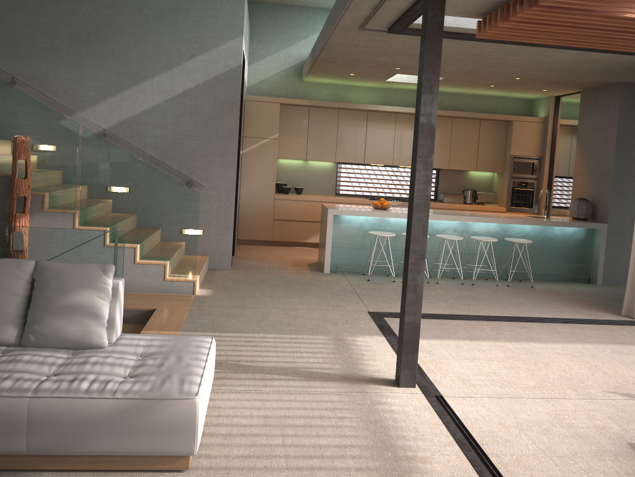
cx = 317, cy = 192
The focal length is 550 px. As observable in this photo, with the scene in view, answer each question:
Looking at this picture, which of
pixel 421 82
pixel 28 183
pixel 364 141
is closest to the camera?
pixel 421 82

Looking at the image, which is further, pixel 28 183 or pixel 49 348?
pixel 28 183

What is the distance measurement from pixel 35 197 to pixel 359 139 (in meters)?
5.59

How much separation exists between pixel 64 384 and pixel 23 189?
11.6 feet

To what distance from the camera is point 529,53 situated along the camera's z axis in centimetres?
634

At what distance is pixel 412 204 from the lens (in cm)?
383

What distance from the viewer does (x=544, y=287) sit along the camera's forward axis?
758 centimetres

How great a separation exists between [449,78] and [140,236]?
17.3 feet

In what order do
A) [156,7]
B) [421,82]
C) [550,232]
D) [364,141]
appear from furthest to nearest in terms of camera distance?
[364,141]
[550,232]
[156,7]
[421,82]

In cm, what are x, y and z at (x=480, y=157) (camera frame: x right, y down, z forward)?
(299, -64, 1008)

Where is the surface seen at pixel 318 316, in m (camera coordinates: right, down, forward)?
(0.01, 1.25, 5.52)

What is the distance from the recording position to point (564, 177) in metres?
10.8

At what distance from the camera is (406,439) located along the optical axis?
3180 millimetres

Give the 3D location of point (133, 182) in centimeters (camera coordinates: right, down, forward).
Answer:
(-200, -10, 596)

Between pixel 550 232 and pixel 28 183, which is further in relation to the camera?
pixel 550 232

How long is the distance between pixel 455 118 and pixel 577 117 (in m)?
2.61

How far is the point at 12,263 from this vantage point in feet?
10.7

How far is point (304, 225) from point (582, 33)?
591 cm

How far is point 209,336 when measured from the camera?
3.62 m

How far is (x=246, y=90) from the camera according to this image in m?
9.94

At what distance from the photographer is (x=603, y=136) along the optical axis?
8208mm

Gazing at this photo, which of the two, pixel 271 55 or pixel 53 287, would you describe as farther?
pixel 271 55

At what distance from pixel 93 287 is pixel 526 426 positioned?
9.26 ft
